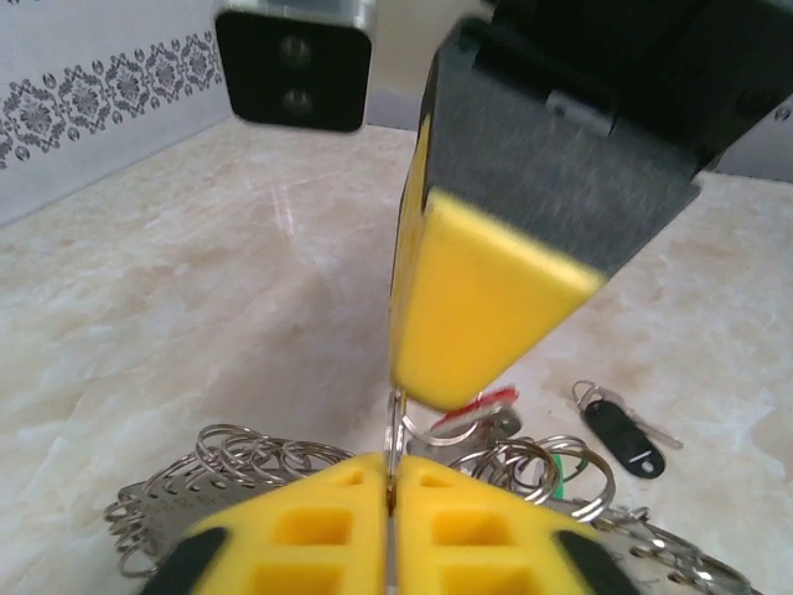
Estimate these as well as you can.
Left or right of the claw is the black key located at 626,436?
For the black key located at 626,436, it's right.
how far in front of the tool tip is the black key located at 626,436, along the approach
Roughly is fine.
Approx. 13 cm.
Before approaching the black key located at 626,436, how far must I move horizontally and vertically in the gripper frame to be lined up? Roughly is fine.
It's 12 cm right and 10 cm down in the gripper's frame.
